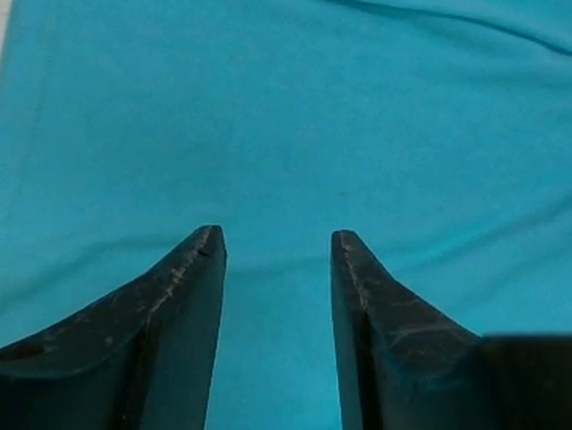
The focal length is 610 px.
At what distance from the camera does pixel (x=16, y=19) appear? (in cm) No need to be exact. 25 centimetres.
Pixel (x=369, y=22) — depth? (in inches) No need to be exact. 10 inches.
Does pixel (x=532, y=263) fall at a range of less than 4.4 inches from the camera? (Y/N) N.
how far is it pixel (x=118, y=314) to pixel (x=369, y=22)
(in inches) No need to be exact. 8 inches.
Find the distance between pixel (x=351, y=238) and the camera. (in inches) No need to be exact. 5 inches.
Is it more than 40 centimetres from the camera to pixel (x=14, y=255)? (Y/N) N.
